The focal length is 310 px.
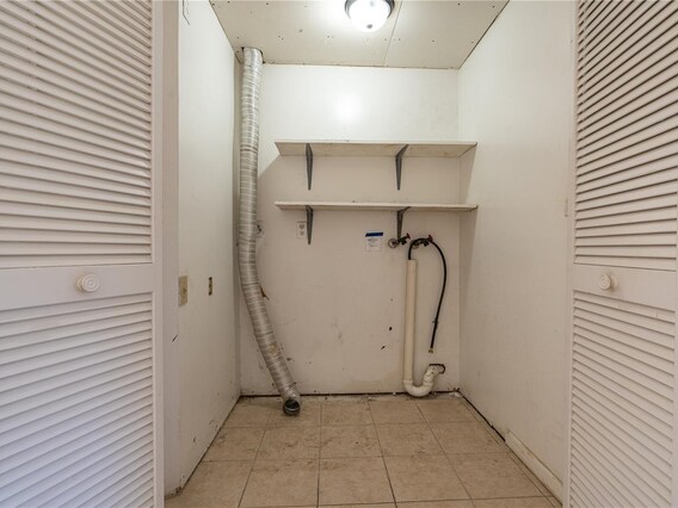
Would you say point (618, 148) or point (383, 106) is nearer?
point (618, 148)

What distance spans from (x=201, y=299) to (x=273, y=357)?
27.8 inches

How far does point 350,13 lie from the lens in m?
1.72

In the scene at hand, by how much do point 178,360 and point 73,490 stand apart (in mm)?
607

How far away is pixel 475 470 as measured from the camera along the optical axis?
1.52m

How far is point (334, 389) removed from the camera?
232 centimetres

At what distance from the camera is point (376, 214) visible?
7.63ft

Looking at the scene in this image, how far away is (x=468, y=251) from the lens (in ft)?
7.28

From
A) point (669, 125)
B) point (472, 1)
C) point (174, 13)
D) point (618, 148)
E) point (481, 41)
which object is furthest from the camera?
point (481, 41)

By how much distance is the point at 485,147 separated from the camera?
199cm

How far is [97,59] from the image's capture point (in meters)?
0.84

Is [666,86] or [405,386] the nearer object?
[666,86]

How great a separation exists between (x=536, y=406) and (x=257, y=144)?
2.24 metres

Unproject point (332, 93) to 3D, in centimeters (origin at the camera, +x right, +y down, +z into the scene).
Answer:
(-5, -121, 232)

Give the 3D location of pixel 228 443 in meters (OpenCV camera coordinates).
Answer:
(-0.63, 1.08, 1.75)

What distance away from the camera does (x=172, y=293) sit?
1354 millimetres

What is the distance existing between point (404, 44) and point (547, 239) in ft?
5.23

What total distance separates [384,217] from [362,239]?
24 cm

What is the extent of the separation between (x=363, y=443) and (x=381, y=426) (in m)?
0.21

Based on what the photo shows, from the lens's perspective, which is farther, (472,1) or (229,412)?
(229,412)

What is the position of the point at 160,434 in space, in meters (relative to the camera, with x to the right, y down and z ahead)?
(-0.59, 0.60, 1.02)

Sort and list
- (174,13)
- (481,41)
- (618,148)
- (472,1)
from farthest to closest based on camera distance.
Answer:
(481,41) → (472,1) → (174,13) → (618,148)

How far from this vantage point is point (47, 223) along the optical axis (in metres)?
0.74
